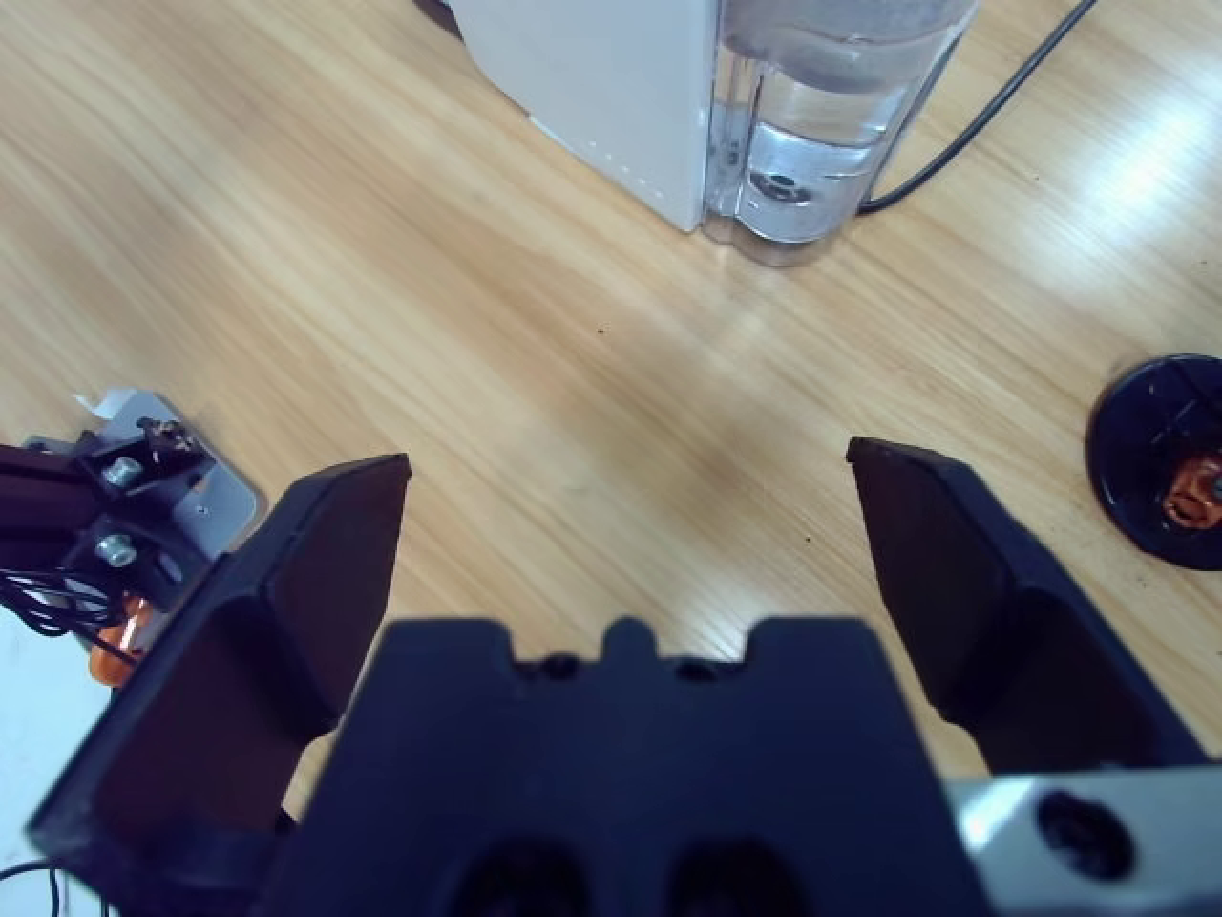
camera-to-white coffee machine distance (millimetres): 231
